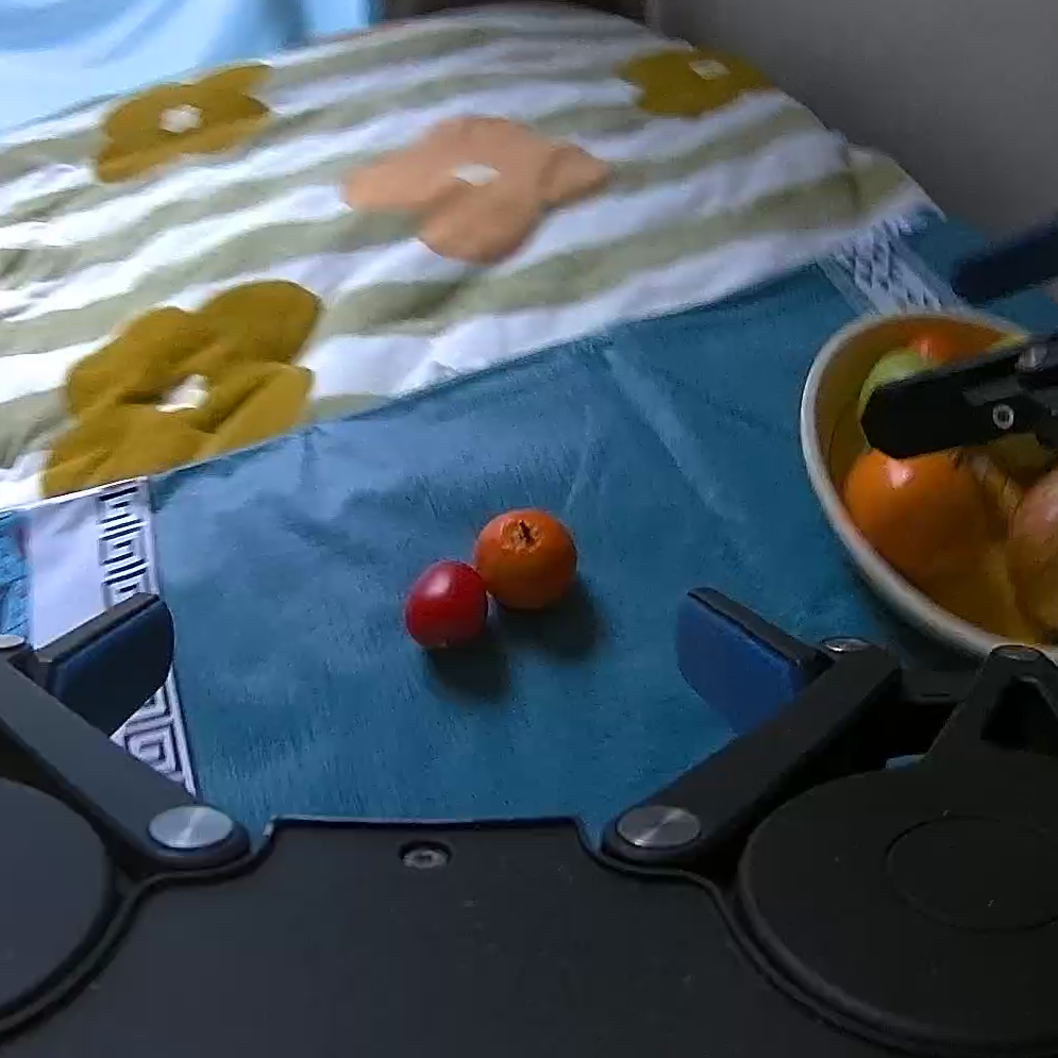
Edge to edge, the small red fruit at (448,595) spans 31 mm.
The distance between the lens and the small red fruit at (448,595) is 285 mm.
